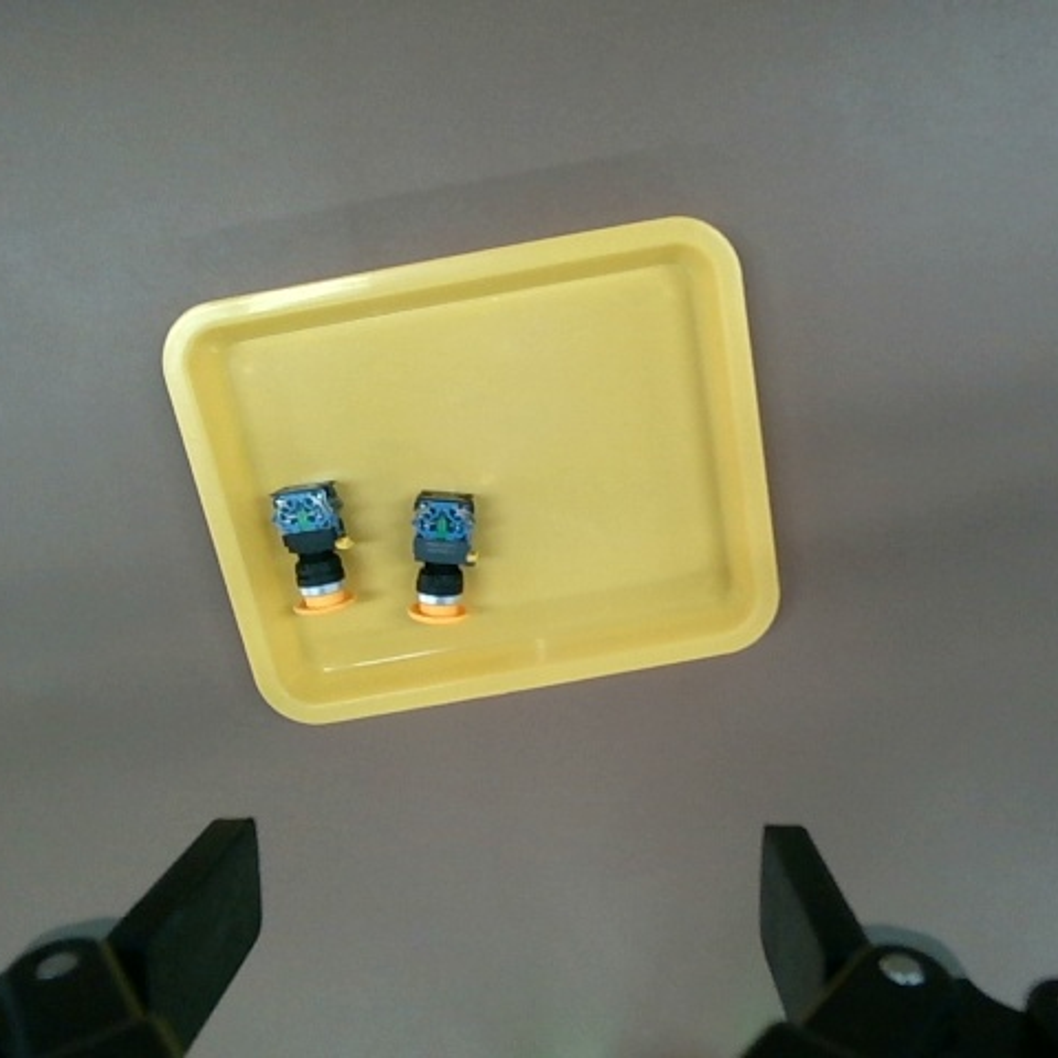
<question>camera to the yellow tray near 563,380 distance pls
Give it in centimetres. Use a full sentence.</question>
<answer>The distance from the camera to the yellow tray near 563,380 is 52.1 cm.</answer>
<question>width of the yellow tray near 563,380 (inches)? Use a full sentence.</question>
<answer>The physical width of the yellow tray near 563,380 comes out to 13.1 in.</answer>
